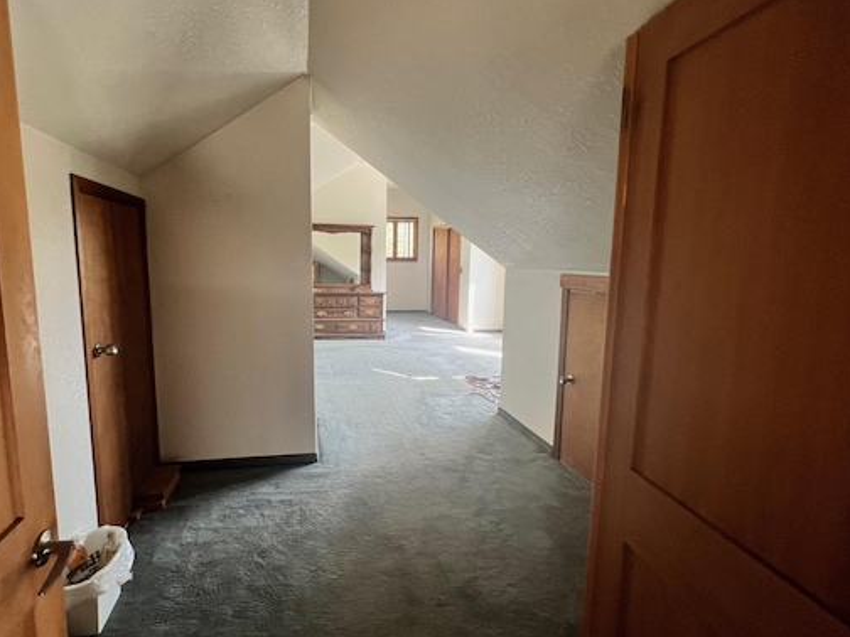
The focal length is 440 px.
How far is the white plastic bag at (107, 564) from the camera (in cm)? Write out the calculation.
Opposite edges: (124, 528), (66, 607)
True size ~ 36.9 cm
Size in the image = sqrt((124 - 66)**2 + (607 - 528)**2) = 98 px
Depth = focal length * true size / size in the image = 440 * 36.9 / 98 = 165.7 cm
